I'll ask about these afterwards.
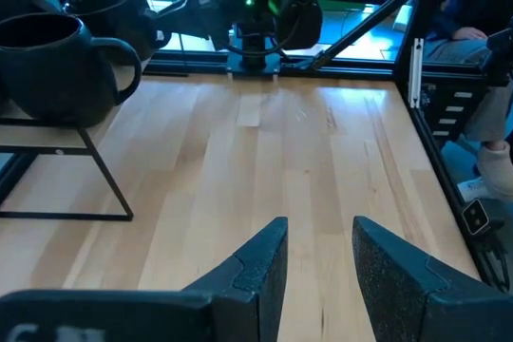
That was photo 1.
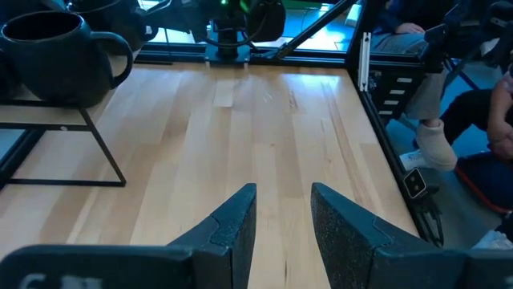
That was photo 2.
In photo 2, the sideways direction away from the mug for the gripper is right.
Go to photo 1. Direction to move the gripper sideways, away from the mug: right.
